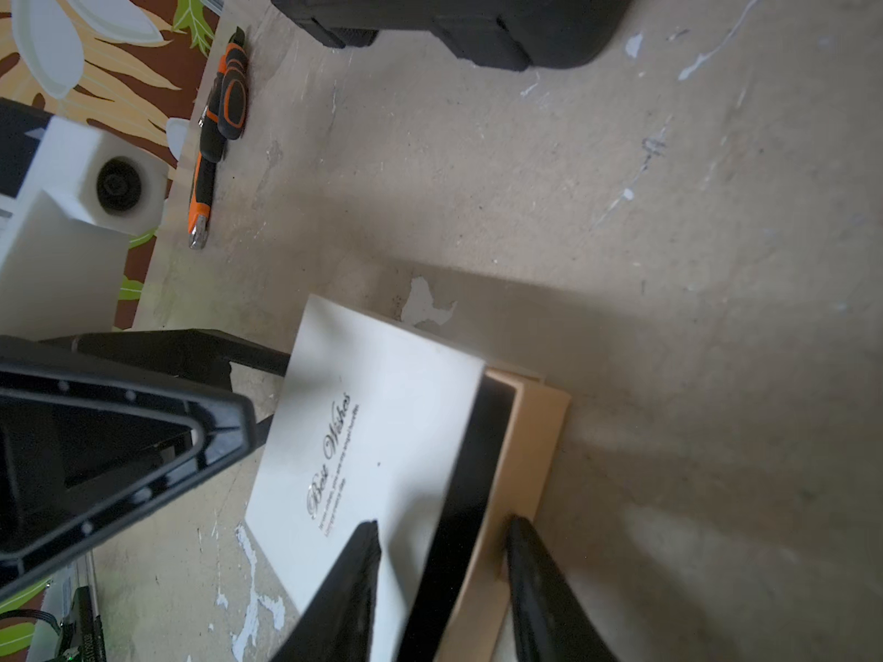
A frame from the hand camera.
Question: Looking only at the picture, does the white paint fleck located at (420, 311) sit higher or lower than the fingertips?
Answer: higher

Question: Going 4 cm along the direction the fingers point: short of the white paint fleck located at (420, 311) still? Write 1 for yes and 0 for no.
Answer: 1

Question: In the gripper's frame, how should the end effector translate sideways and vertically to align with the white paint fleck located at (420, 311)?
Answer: left by 0.9 cm / up by 2.3 cm

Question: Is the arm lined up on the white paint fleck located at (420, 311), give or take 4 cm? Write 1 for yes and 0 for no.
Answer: 1

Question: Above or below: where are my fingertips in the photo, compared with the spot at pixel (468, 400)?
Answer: below

